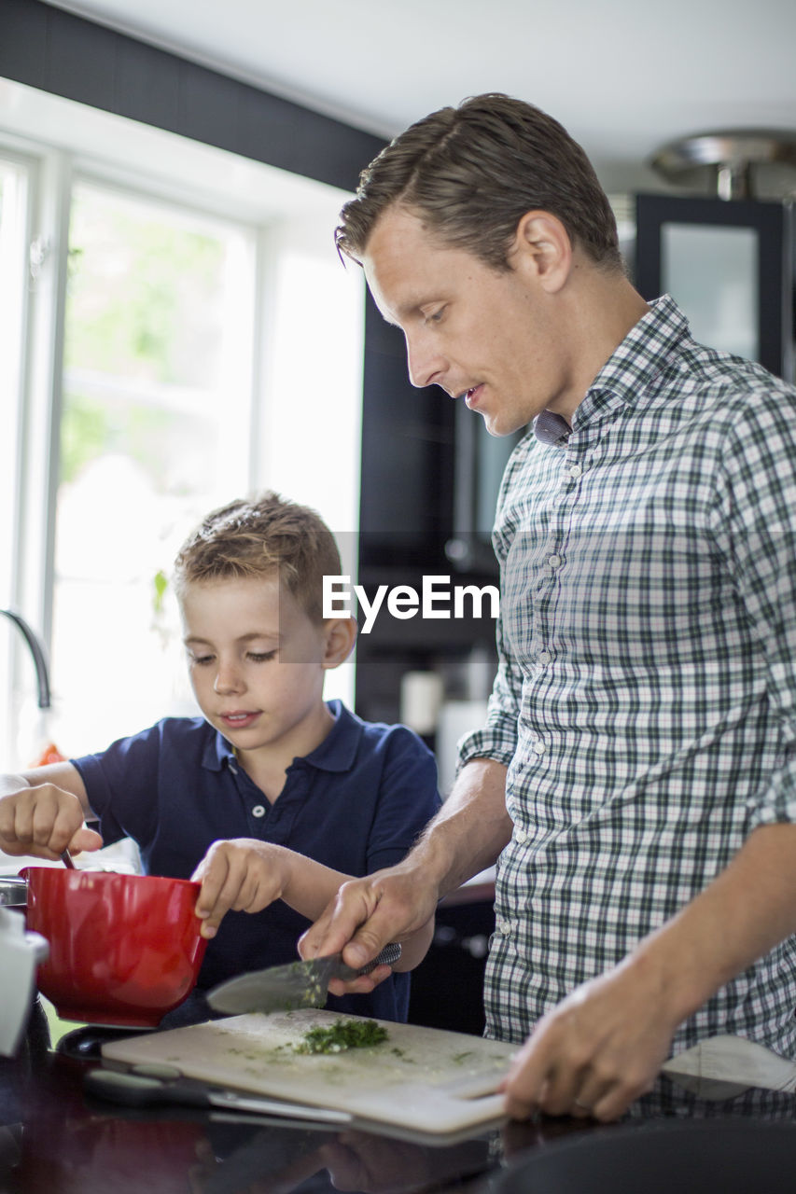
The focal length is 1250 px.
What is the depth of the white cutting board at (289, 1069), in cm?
89.4
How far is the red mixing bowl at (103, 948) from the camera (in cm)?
97.3
